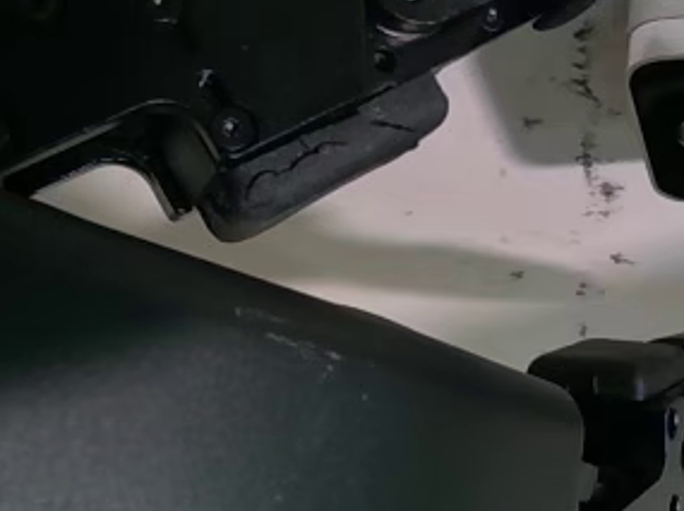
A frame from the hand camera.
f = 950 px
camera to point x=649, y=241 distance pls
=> 230 millimetres
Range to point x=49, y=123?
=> 81 millimetres
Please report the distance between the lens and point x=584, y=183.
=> 217 millimetres
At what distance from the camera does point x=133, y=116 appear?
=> 85 millimetres
